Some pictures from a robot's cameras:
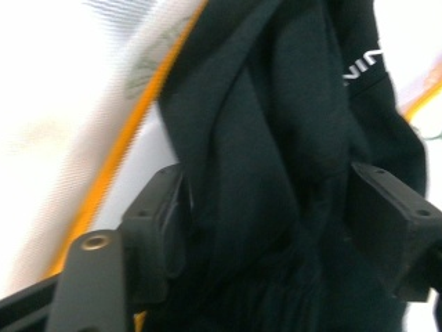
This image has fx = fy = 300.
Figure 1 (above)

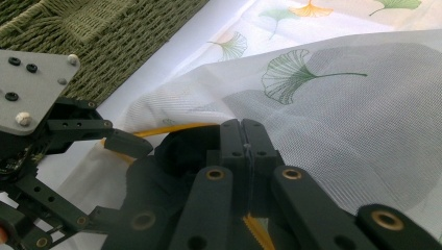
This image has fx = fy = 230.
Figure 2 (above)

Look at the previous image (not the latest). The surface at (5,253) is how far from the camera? About 11.4 cm from the camera.
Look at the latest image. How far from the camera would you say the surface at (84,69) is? It's 26.8 cm away.
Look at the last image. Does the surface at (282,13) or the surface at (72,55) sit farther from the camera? The surface at (282,13) is deeper.
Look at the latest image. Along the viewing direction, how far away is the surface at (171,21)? About 32.7 cm.
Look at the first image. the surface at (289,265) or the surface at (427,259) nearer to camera It's the surface at (427,259).
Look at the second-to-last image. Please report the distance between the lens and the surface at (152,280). About 7.0 cm from the camera.
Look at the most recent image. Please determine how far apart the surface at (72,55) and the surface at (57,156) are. About 19.8 cm, straight-line.
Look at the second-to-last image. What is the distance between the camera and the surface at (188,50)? Maybe 9.2 cm.
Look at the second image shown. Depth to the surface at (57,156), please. About 27.7 cm from the camera.
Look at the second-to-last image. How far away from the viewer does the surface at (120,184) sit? Around 13.1 cm.
